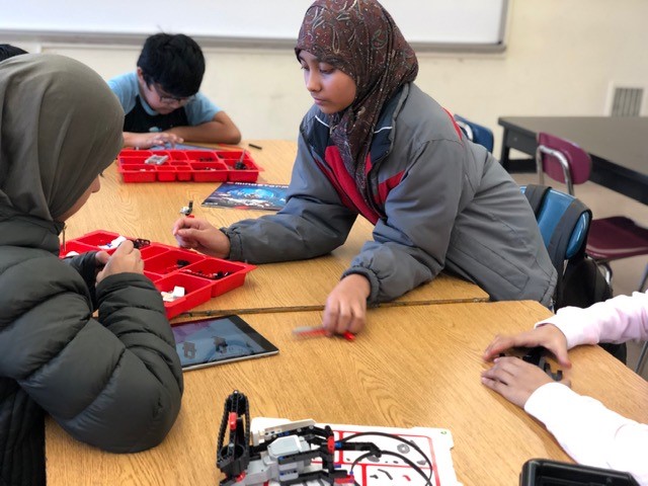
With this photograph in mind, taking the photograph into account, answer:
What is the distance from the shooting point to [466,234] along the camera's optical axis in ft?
5.27

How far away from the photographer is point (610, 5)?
506 cm

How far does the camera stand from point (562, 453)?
3.22ft

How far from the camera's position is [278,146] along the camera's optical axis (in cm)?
288

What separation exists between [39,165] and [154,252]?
0.60 m

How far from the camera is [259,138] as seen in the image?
14.8 feet

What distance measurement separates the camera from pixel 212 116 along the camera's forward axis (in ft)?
9.32

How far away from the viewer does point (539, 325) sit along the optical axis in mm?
1281

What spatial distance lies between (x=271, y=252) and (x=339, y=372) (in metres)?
0.53

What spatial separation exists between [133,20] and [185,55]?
5.63 feet

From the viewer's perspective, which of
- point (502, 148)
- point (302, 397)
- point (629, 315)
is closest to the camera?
point (302, 397)

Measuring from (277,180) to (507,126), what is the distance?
1.67 meters

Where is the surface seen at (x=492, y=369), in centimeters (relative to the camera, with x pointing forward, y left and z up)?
(116, -28, -21)

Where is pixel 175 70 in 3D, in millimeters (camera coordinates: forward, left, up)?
(2490, 534, 621)

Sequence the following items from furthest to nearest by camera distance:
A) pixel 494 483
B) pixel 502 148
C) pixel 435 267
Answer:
1. pixel 502 148
2. pixel 435 267
3. pixel 494 483

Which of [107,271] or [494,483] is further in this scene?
[107,271]

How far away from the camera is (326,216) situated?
170 cm

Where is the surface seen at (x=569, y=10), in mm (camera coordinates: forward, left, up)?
(4973, -1764, 1669)

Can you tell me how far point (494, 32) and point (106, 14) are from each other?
2.58m

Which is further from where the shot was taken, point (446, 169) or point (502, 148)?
point (502, 148)

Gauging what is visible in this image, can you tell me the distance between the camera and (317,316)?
1361mm

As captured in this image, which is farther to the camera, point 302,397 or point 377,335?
point 377,335

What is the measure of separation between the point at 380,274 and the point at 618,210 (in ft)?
13.0
